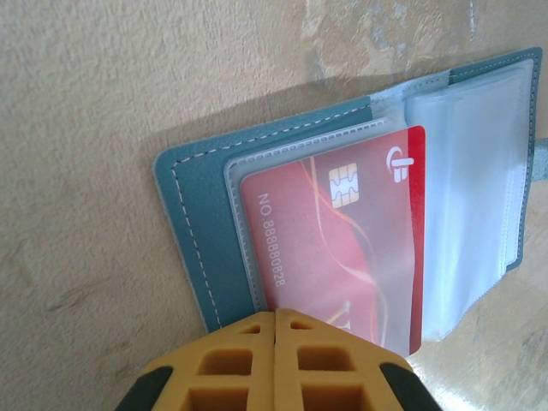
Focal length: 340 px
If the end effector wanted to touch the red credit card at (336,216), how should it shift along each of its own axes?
right: 1.7 centimetres; up: 3.0 centimetres; forward: 0.9 centimetres
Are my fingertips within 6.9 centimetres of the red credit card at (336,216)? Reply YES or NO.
YES
